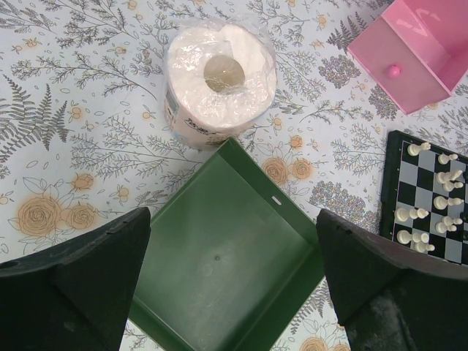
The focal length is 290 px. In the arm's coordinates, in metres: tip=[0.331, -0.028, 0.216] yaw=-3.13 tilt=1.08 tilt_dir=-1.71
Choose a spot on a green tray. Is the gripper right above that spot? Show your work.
Green tray: pixel (231, 268)
Going straight down, the gripper lands at: (187, 225)
Gap right in the image ≈ 0.055 m
Gap up in the image ≈ -0.051 m
Image right, in the arm's axes = (cos(yaw), sin(yaw)) = (cos(-3.13), sin(-3.13)) = (-1.000, -0.012)
Image up, in the arm's axes = (-sin(yaw), cos(yaw)) = (0.012, -1.000)
Move = gap right × image right + gap up × image up = 0.055 × (-1.000, -0.012) + (-0.051) × (0.012, -1.000) = (-0.056, 0.050) m
New position = tip + move = (0.331, -0.028) + (-0.056, 0.050) = (0.275, 0.022) m
Distance to move = √((-0.056)² + 0.050²) = 0.075 m
Lined up (within 0.02 m)? 0.075 ≥ 0.02, so no
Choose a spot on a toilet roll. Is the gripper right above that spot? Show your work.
Toilet roll: pixel (220, 67)
Going straight down, the gripper lands at: (187, 225)
Gap right in the image ≈ 0.013 m
Gap up in the image ≈ 0.146 m
Image right, in the arm's axes = (cos(yaw), sin(yaw)) = (cos(-3.13), sin(-3.13)) = (-1.000, -0.012)
Image up, in the arm's axes = (-sin(yaw), cos(yaw)) = (0.012, -1.000)
Move = gap right × image right + gap up × image up = 0.013 × (-1.000, -0.012) + 0.146 × (0.012, -1.000) = (-0.011, -0.146) m
New position = tip + move = (0.331, -0.028) + (-0.011, -0.146) = (0.320, -0.174) m
Distance to move = √((-0.011)² + (-0.146)²) = 0.146 m
Lined up (within 0.02 m)? 0.146 ≥ 0.02, so no
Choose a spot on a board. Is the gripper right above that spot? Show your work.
Board: pixel (410, 186)
Going straight down, the gripper lands at: (187, 225)
Gap right in the image ≈ 0.324 m
Gap up in the image ≈ 0.063 m
Image right, in the arm's axes = (cos(yaw), sin(yaw)) = (cos(-3.13), sin(-3.13)) = (-1.000, -0.012)
Image up, in the arm's axes = (-sin(yaw), cos(yaw)) = (0.012, -1.000)
Move = gap right × image right + gap up × image up = 0.324 × (-1.000, -0.012) + 0.063 × (0.012, -1.000) = (-0.323, -0.067) m
New position = tip + move = (0.331, -0.028) + (-0.323, -0.067) = (0.008, -0.095) m
Distance to move = √((-0.323)² + (-0.067)²) = 0.330 m
Lined up (within 0.02 m)? 0.330 ≥ 0.02, so no
